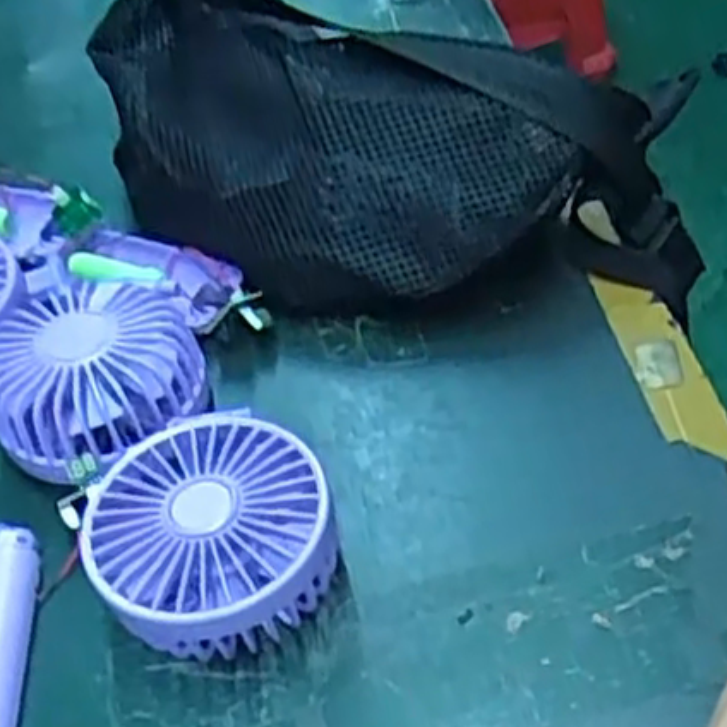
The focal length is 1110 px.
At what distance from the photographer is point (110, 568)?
389 mm

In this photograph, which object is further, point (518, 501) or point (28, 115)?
point (28, 115)

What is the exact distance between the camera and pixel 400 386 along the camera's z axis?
0.49 metres

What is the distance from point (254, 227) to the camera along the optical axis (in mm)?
522

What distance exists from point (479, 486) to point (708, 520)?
9.1 centimetres

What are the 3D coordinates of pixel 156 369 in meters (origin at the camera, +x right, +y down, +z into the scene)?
(-0.083, 0.003, 0.464)

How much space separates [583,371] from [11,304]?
9.48 inches

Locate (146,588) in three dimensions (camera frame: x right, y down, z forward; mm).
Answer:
(-74, 78, 388)

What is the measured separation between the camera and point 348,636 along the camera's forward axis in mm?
401

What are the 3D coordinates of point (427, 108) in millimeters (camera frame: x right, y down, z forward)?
(28, -107, 483)

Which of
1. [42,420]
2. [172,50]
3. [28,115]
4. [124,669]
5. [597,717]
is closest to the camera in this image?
[597,717]

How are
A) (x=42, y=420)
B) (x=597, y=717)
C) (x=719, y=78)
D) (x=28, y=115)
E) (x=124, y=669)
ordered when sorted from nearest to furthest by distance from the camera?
1. (x=597, y=717)
2. (x=124, y=669)
3. (x=42, y=420)
4. (x=28, y=115)
5. (x=719, y=78)

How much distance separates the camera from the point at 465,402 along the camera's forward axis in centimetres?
47.5

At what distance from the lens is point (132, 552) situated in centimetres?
39.1

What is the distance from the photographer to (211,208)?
0.54 m

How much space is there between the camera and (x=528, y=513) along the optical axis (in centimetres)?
42.7

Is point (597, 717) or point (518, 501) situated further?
point (518, 501)

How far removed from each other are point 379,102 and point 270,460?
170 mm

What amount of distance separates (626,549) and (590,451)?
50 millimetres

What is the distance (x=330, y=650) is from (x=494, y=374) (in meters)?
0.15

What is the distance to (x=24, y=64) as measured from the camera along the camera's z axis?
709mm

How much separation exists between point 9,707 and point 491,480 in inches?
7.70

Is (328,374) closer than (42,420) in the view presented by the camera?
No
